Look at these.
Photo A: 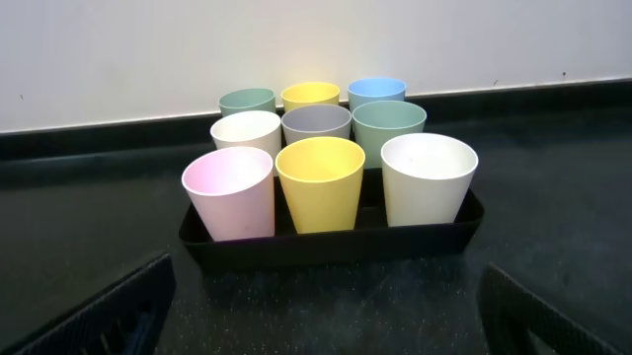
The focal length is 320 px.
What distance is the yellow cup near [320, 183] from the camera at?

That's 237 mm.

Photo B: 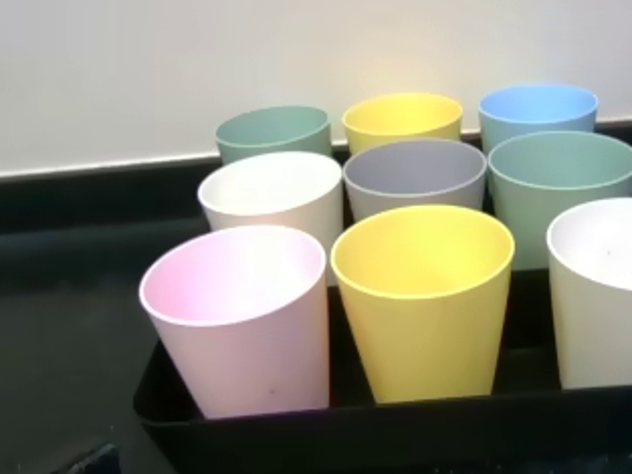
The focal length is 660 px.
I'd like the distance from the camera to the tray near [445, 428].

The tray near [445, 428] sits about 266 mm away.

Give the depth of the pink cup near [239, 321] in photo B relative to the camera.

The depth is 239 mm.

